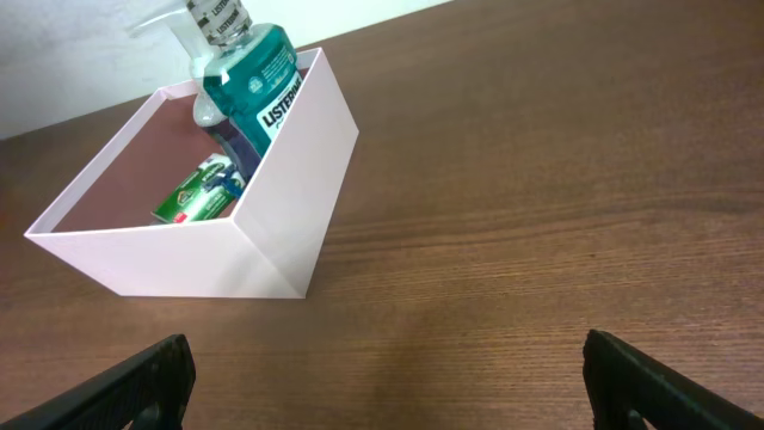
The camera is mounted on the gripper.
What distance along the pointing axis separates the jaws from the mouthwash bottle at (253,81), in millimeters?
Approx. 207 mm
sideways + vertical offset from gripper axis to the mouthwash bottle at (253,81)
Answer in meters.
Left 0.087 m and up 0.043 m
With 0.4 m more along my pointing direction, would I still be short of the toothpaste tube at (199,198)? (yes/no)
No
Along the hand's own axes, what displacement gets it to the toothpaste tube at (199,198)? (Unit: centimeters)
Left 17.0 cm, down 6.7 cm and forward 26.3 cm
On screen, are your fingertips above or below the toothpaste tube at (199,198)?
Below
